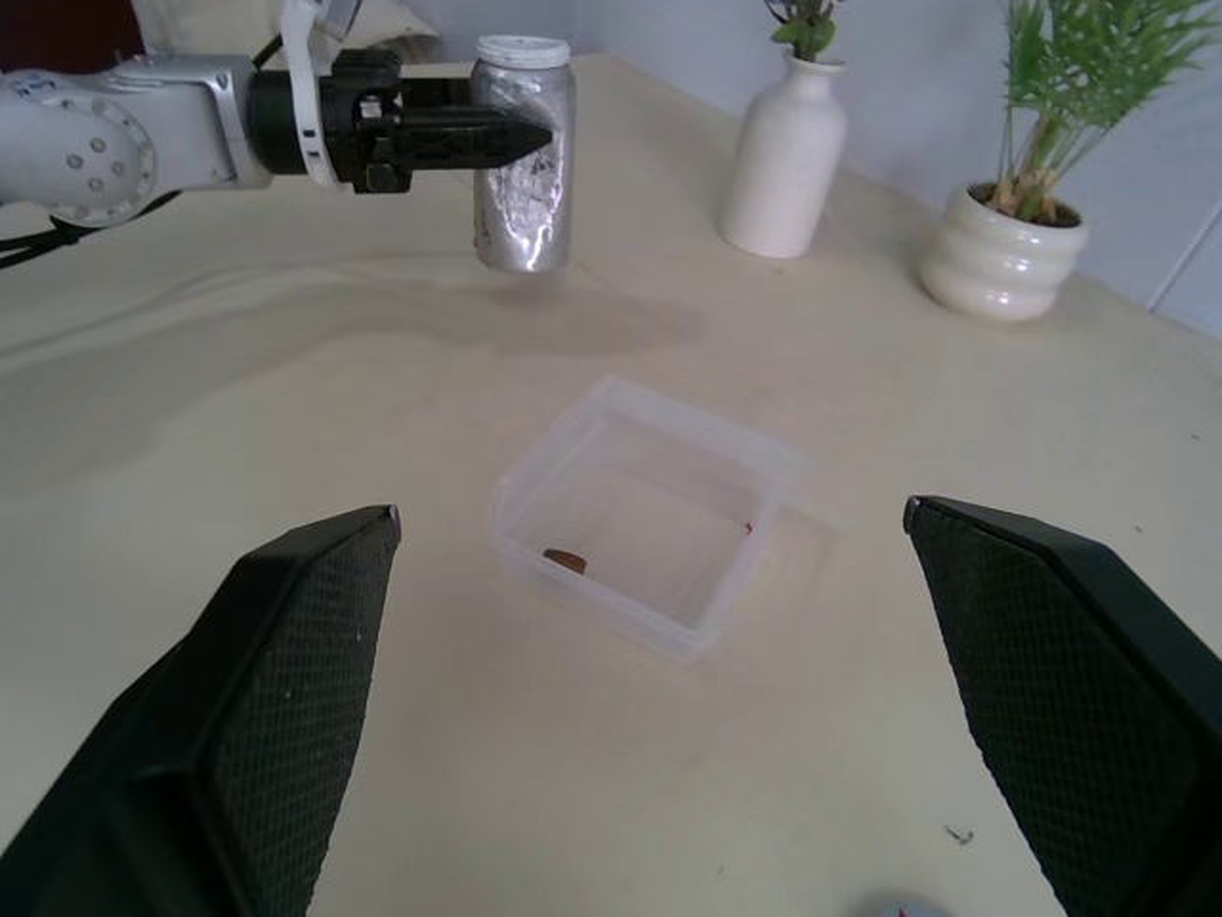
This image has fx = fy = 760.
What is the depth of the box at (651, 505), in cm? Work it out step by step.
Actual size ≈ 11.8 cm
Edges: (540, 440), (756, 566)
Size in pixels = √((756 − 540)² + (566 − 440)²) = 250 px
Distance = focal length × actual size / size in pixels = 760 × 11.8 / 250 = 35.9 cm
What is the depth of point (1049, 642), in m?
0.072
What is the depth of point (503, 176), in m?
0.385
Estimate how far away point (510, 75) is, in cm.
35.8
